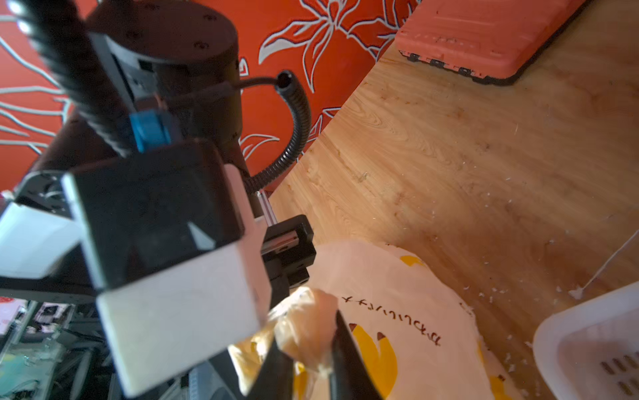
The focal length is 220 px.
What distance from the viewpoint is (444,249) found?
1.191ft

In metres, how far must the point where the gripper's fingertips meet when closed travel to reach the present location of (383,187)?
0.411

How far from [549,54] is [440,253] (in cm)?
34.4

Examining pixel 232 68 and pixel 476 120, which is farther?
pixel 476 120

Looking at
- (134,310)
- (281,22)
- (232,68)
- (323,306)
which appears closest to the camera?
(134,310)

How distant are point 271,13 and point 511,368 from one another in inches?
27.94

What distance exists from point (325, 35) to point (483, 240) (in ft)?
1.824

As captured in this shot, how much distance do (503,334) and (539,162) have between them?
0.750 feet

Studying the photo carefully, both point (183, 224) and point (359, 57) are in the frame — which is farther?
point (359, 57)

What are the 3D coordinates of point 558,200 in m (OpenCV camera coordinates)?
(0.327, 0.007, 0.296)

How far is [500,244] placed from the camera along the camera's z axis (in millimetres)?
319

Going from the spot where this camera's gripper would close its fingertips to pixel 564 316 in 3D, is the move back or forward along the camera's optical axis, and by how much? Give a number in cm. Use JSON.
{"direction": "forward", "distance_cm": 10.1}

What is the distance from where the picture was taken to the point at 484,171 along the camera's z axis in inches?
14.26

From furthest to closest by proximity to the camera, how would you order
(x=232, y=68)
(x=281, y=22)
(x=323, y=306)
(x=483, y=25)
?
(x=281, y=22)
(x=483, y=25)
(x=232, y=68)
(x=323, y=306)

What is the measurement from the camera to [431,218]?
39.2 centimetres

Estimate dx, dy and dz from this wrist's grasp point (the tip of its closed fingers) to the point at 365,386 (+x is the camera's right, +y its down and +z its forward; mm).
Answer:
(14, -3, -36)

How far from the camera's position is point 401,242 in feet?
1.346

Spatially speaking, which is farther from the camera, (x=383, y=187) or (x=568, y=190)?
(x=383, y=187)

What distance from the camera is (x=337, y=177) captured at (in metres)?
0.567

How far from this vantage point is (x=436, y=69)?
0.484 metres

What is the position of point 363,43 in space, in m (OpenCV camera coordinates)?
(0.145, -0.399, 0.630)

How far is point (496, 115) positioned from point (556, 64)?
3.88 inches

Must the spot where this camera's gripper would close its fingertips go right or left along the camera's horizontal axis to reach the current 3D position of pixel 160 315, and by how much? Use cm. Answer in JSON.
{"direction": "left", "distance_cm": 3.3}

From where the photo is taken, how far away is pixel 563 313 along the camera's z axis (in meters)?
0.198

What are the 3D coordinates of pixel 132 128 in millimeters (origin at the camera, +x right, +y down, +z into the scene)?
(-52, -18, 65)

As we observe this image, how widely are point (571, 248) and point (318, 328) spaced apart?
1.219 feet

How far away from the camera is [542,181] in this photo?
313mm
